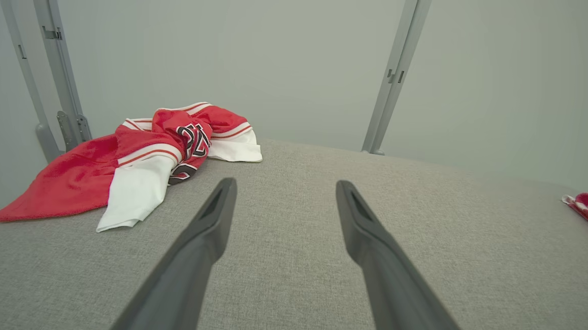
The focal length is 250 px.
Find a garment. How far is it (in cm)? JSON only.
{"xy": [115, 173], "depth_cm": 29.8}
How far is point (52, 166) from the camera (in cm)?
30.3
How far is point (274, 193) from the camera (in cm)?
32.3
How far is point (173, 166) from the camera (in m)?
0.304
